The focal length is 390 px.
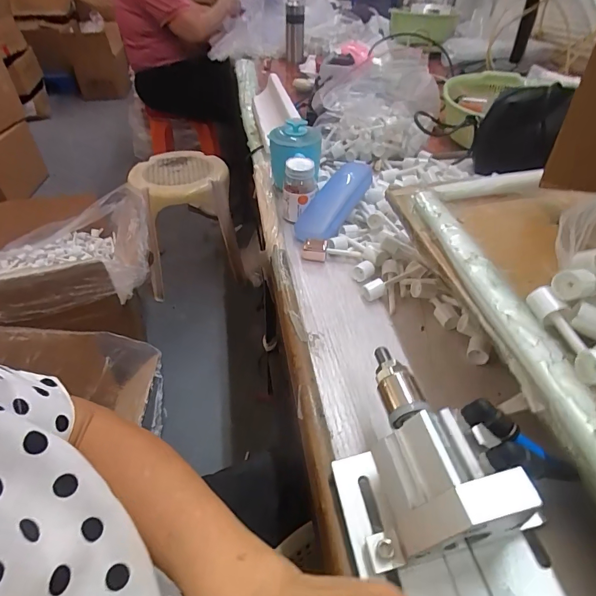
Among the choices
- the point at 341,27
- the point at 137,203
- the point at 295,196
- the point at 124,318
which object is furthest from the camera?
the point at 341,27

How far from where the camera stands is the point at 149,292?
4.652 ft

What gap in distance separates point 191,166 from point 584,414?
1.359 metres

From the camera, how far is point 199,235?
185.4 cm

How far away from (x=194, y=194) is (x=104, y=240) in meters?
0.304

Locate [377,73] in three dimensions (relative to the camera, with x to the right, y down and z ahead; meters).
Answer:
(0.131, -0.369, 0.642)

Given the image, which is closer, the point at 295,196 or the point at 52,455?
the point at 52,455

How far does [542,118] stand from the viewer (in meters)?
0.619

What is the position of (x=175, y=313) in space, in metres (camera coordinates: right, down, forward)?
(-0.450, 0.058, 1.438)

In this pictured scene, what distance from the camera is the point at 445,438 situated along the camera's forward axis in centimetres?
22.9

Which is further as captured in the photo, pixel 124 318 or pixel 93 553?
pixel 124 318

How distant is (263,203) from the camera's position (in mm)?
599

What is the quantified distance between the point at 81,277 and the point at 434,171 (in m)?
0.775

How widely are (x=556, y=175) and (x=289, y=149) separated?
0.331 meters

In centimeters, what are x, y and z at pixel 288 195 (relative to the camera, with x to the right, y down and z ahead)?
(-1.4, -13.9, 53.2)

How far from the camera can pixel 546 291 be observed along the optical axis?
27.5 cm

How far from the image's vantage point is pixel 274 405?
1.123 m

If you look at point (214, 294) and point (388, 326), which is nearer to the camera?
point (388, 326)

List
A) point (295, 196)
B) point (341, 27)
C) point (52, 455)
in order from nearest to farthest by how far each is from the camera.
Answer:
1. point (52, 455)
2. point (295, 196)
3. point (341, 27)

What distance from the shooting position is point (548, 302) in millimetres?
270

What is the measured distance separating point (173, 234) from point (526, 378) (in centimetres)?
177.5

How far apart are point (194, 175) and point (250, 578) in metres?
1.279

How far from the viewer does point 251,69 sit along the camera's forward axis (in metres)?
1.351
